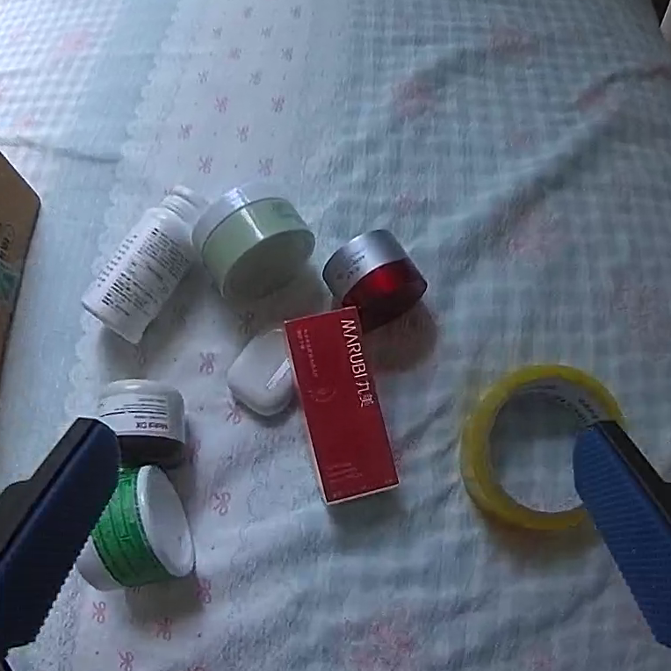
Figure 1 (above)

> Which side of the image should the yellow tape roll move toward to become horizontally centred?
Left
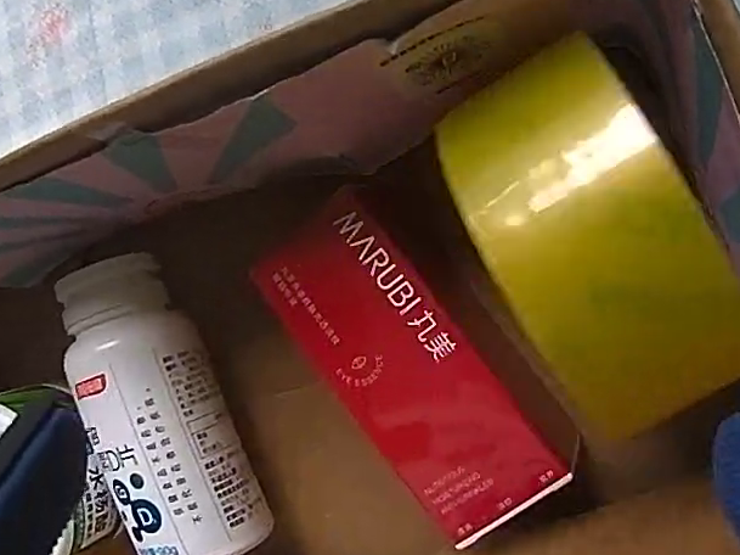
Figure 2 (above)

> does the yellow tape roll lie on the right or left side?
Right
